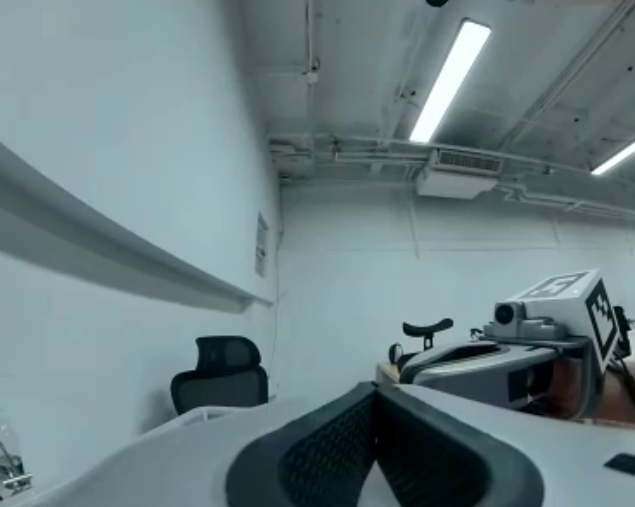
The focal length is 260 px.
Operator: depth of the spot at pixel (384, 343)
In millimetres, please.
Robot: 2729
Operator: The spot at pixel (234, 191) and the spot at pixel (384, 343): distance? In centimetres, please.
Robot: 214.7
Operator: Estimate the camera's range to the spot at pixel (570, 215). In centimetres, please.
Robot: 306.5
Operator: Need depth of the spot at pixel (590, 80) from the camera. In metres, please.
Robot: 1.543
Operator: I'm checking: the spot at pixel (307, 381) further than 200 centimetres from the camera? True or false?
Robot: true
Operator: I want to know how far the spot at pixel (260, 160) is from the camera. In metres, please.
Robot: 2.363
